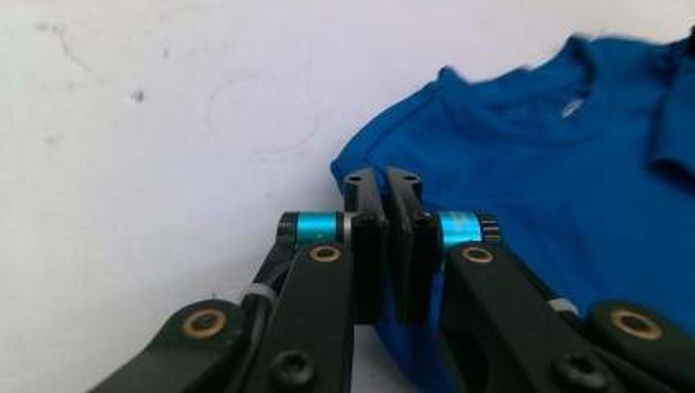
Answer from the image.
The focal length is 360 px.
distance camera to the blue T-shirt @ (x=531, y=164) (inches):
6.5
shallower of pixel (x=49, y=231) and pixel (x=664, y=36):
pixel (x=49, y=231)
lens-to-pixel (x=222, y=187) distance (inches):
5.3
